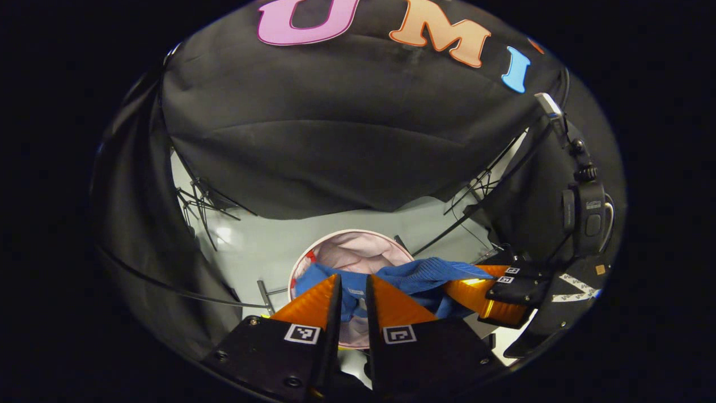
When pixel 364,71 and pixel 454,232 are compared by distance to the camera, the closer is pixel 364,71.
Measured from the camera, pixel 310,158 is 561 millimetres away.
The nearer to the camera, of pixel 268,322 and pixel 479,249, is pixel 268,322.
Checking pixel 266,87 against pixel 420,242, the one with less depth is pixel 266,87.
